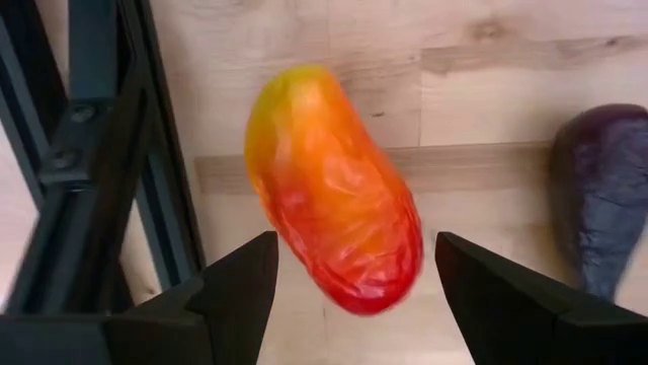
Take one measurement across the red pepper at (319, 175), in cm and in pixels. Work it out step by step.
Physical span ≈ 10.6 cm
Endpoints: (263, 89), (401, 298)
Span in the image = sqrt((401 - 263)^2 + (298 - 89)^2) = 250 px
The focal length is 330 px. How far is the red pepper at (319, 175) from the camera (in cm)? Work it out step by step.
Distance = focal length * physical span / span in the image = 330 * 10.6 / 250 = 14.0 cm
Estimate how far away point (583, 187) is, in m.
0.157
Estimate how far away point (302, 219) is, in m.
0.139
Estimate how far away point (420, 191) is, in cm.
19.1
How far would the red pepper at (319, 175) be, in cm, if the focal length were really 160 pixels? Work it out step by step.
Distance = focal length * physical span / span in the image = 160 * 10.6 / 250 = 6.8 cm
